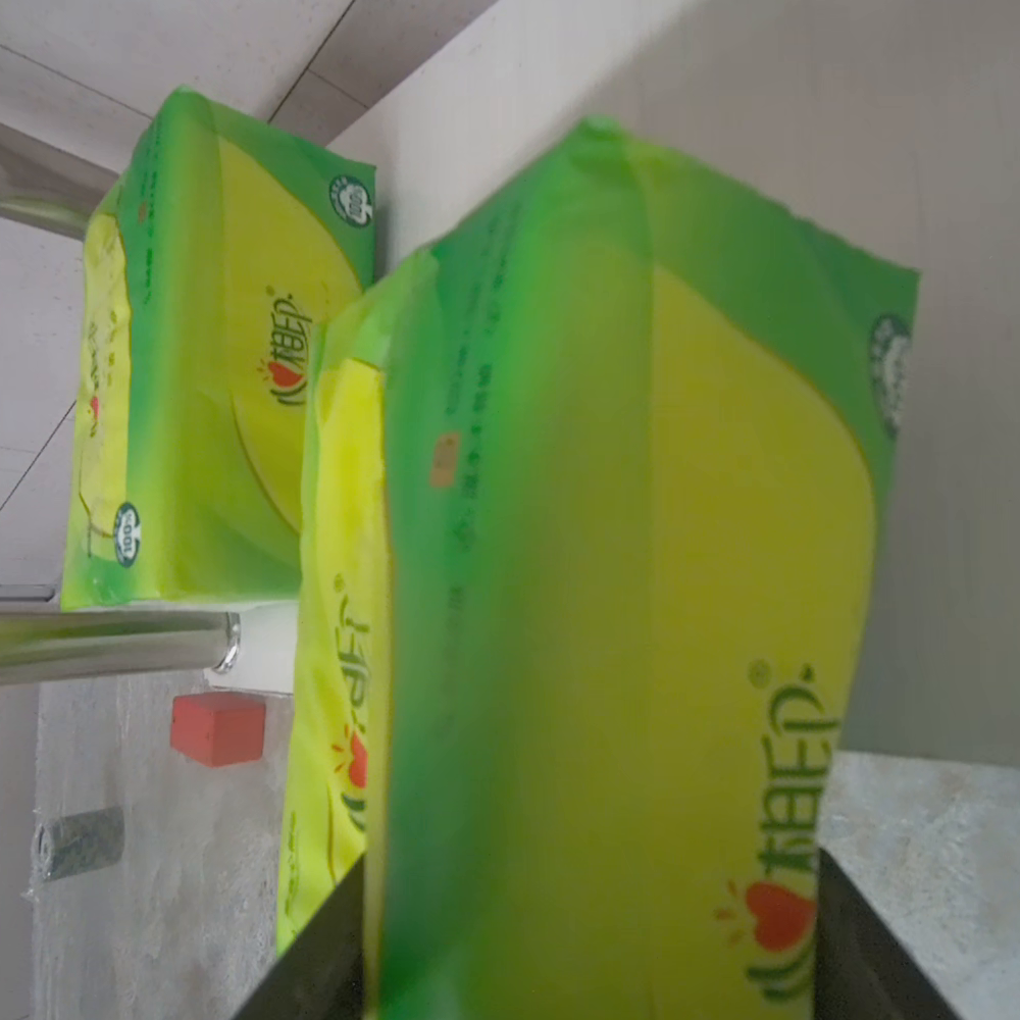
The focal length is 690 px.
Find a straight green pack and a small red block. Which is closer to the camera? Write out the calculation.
Straight green pack: at (230, 245), depth ≈ 19.6 cm
Small red block: at (216, 720), depth ≈ 38.3 cm
Comparison: 19.6 < 38.3
Closer to the camera: straight green pack
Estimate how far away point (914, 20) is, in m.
0.129
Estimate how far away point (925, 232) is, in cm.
12.4
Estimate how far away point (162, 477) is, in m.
0.179
